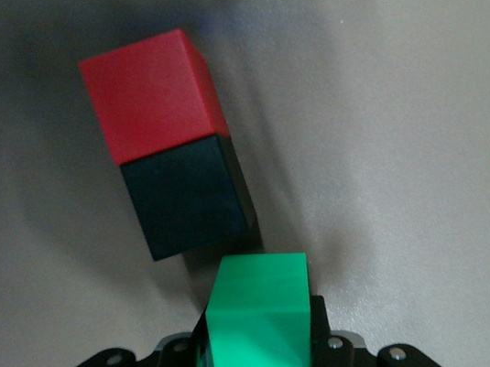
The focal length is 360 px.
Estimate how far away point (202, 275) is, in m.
0.158
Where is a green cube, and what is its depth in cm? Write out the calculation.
Pixel: (257, 311)
Edges: (207, 322), (310, 318)
Size in the image = sqrt((310 - 207)^2 + (322 - 318)^2) = 103 px
True size ≈ 3.5 cm
Depth = focal length * true size / size in the image = 360 * 3.5 / 103 = 12.2 cm
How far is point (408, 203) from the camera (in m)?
0.158
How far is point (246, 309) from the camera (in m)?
0.122
